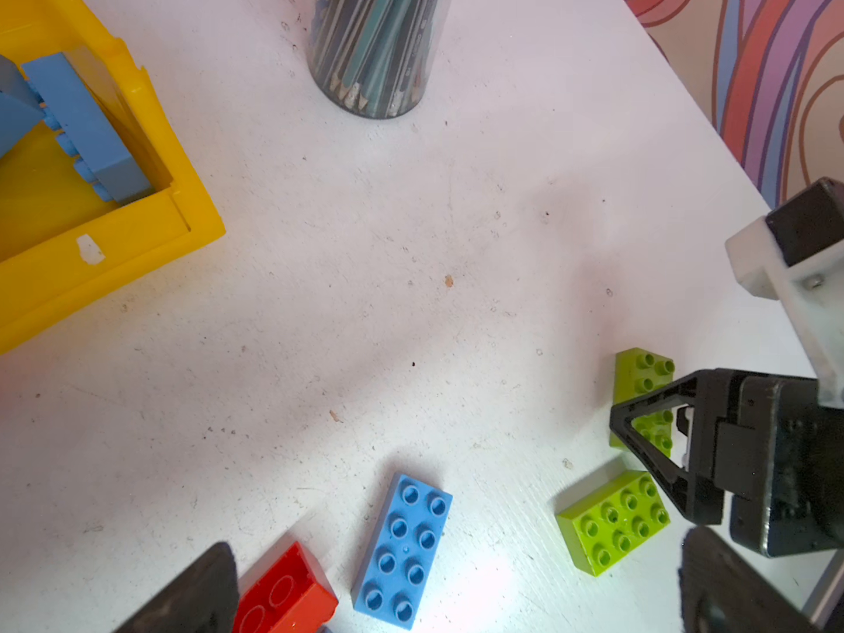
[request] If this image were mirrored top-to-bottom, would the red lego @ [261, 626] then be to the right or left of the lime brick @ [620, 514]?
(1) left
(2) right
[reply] (1)
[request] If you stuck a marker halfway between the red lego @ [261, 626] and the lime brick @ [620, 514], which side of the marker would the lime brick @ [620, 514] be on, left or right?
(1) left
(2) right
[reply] (2)
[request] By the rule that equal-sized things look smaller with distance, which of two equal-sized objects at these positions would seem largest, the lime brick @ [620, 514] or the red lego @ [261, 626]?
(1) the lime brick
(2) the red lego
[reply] (2)
